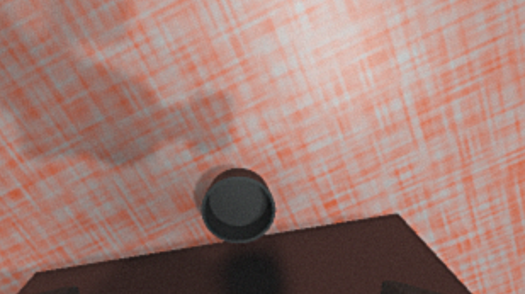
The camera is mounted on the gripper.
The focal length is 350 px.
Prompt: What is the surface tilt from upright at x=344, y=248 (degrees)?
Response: About 0 degrees

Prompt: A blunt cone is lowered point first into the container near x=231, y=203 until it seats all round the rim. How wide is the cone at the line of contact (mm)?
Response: About 49 millimeters

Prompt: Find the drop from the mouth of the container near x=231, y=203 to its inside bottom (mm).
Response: About 19 millimeters

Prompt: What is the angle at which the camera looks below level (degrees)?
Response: About 73 degrees

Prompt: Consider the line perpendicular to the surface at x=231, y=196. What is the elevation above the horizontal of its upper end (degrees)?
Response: About 90 degrees

